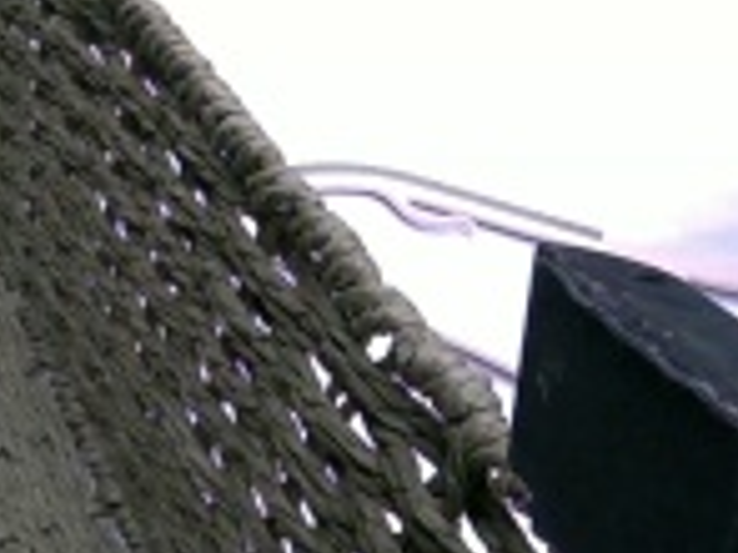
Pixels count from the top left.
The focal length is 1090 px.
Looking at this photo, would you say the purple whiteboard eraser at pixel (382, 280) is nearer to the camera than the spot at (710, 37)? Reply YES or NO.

Not in the image

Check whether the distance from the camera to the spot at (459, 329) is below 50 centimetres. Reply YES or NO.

YES

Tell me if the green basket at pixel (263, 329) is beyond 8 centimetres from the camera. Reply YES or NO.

YES

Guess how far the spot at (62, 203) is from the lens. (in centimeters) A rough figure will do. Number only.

25

